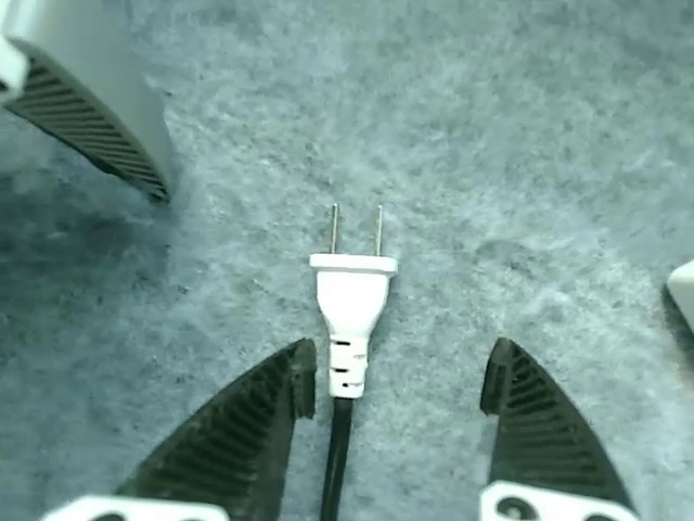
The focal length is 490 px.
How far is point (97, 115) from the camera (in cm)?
9.9
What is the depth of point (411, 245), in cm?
14.4
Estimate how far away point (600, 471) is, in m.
0.082
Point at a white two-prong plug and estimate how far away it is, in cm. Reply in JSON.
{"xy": [352, 282], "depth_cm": 13.3}
